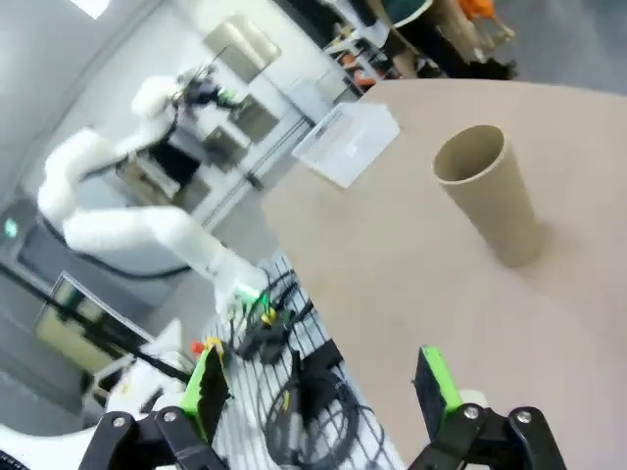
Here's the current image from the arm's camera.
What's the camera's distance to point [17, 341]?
about 222.2 cm
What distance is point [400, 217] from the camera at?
about 59.7 cm
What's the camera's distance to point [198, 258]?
about 91.5 cm
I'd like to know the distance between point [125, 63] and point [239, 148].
about 172.9 cm
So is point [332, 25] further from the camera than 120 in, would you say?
yes
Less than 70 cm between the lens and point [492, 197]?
yes
